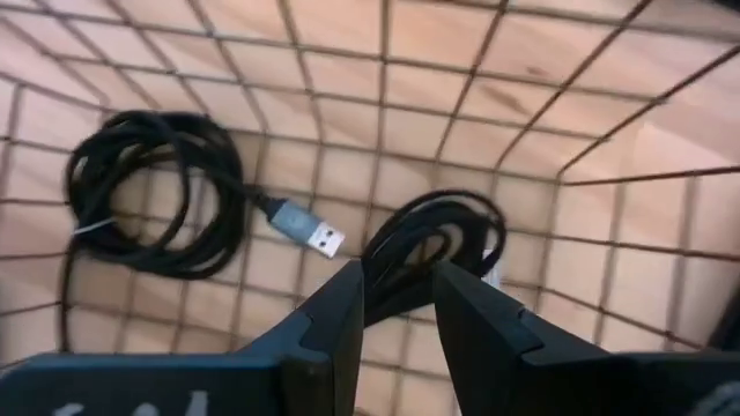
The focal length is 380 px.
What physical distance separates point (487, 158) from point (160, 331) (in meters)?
0.191

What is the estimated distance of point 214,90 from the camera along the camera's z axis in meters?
0.196

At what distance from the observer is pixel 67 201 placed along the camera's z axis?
0.186 m

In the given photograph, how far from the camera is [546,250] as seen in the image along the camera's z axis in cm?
18.9

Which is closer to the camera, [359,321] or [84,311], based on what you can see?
[359,321]

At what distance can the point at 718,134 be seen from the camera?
188mm

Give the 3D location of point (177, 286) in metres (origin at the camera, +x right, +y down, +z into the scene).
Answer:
(-0.098, 0.039, 0.194)

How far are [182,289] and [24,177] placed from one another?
10.4cm

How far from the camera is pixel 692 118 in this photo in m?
0.188

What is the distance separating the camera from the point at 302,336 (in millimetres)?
62

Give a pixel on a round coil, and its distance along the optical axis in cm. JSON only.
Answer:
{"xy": [150, 198], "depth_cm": 19.7}

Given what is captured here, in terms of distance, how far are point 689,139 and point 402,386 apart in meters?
0.191

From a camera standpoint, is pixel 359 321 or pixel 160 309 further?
pixel 160 309

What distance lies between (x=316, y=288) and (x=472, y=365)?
12.4 cm

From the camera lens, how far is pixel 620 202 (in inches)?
7.43

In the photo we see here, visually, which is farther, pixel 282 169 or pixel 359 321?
pixel 282 169

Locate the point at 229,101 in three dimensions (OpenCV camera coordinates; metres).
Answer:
(-0.071, -0.057, 0.196)

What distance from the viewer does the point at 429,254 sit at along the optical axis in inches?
7.42
